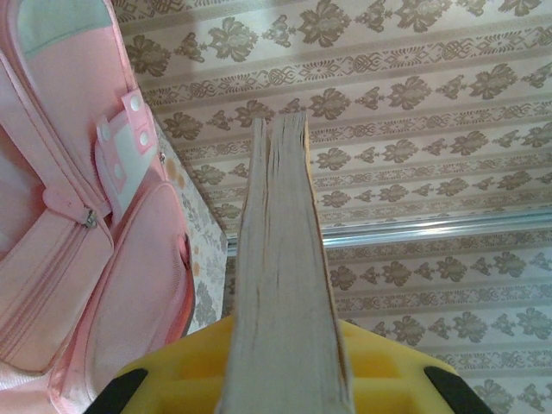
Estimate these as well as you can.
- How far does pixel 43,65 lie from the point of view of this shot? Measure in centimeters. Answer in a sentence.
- The depth is 19.4 centimetres.
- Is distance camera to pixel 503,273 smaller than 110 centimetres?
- yes
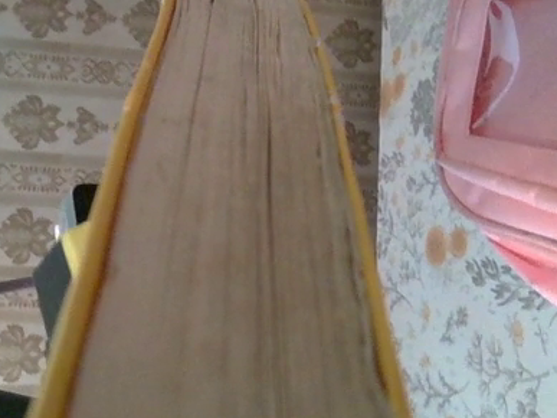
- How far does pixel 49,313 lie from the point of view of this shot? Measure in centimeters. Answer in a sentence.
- The depth is 18.8 centimetres.
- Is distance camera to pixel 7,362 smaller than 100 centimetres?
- yes
